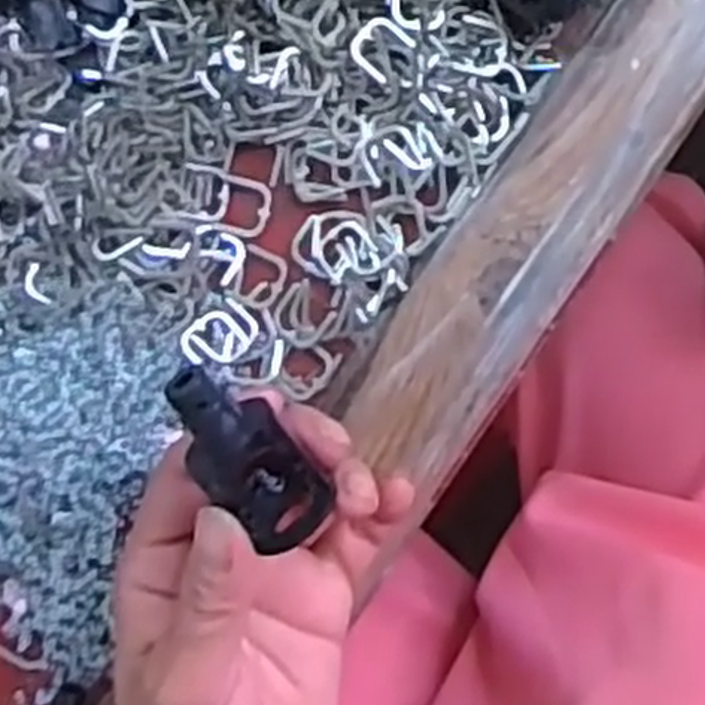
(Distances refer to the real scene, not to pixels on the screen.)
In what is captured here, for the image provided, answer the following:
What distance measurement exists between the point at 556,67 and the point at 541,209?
4.8 centimetres

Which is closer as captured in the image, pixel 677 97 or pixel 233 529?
pixel 233 529

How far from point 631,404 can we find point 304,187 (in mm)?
186

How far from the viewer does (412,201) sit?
0.371 meters

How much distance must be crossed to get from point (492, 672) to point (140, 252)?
22.1 cm

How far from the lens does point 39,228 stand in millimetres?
378

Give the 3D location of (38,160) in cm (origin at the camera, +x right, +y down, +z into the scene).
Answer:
(-10.1, -6.3, 37.6)

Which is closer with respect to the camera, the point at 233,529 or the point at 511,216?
the point at 233,529

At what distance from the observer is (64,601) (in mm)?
390

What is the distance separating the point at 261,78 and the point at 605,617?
23.6 centimetres

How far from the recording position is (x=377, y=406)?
0.368 m

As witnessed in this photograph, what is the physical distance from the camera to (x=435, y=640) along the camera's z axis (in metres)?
0.537

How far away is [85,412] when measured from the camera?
0.377 m

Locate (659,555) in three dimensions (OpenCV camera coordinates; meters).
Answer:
(0.120, 0.078, 0.451)

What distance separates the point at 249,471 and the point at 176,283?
8.4 centimetres

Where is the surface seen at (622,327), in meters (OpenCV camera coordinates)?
(0.114, -0.011, 0.478)

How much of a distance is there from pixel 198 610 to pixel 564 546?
20.9 centimetres

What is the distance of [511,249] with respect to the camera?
0.360 meters

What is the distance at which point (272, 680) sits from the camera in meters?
0.348

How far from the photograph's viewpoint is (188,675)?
31.4cm
